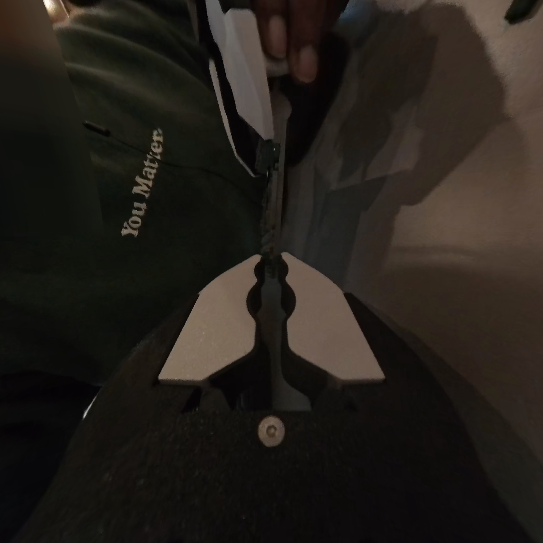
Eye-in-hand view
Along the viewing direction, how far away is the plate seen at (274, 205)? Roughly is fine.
14 centimetres.
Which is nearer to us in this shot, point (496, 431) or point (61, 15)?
Point (496, 431).
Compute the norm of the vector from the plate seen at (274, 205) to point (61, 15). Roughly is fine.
413 centimetres.
